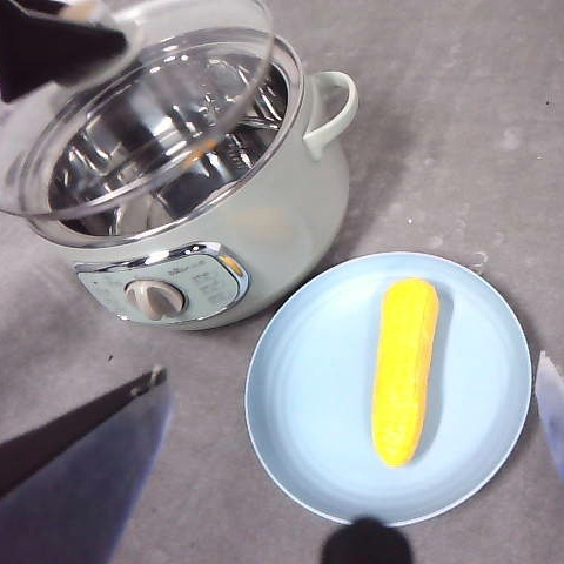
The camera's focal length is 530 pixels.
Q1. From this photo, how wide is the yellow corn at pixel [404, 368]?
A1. Best guess: 3.5 cm.

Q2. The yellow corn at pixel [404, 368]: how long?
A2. It's 13.2 cm long.

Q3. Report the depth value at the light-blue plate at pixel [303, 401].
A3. Depth: 38.8 cm.

